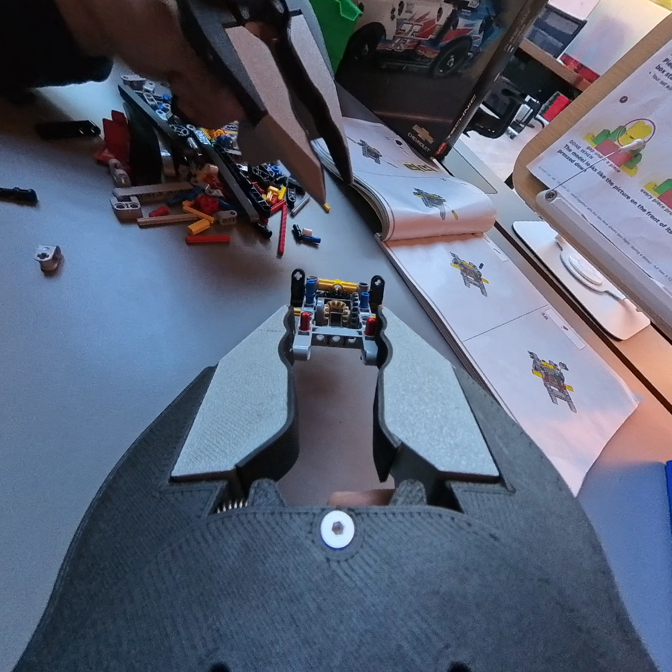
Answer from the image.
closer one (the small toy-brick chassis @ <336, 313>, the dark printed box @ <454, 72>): the small toy-brick chassis
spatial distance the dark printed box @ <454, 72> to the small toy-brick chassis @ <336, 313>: 45 cm
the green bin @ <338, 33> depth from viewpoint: 37 cm
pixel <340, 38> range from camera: 38 cm
